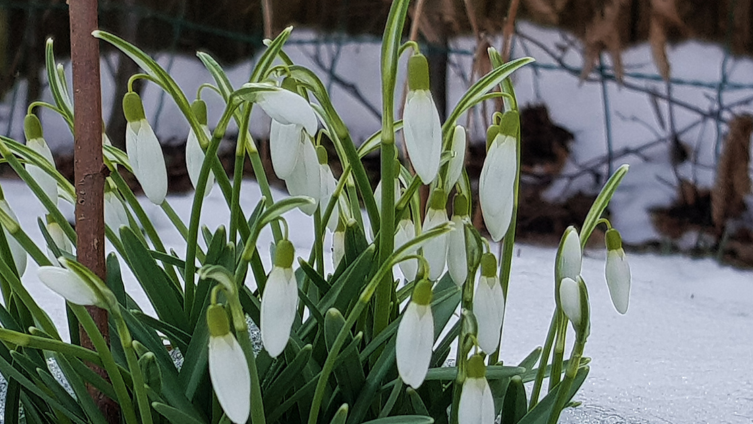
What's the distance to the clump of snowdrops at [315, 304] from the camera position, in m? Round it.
approximately 0.34 meters
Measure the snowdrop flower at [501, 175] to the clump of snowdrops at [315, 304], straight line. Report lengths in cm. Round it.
approximately 5 centimeters
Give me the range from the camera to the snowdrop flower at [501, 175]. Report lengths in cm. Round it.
approximately 31 centimeters
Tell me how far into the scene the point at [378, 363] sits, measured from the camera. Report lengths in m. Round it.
approximately 0.33 meters
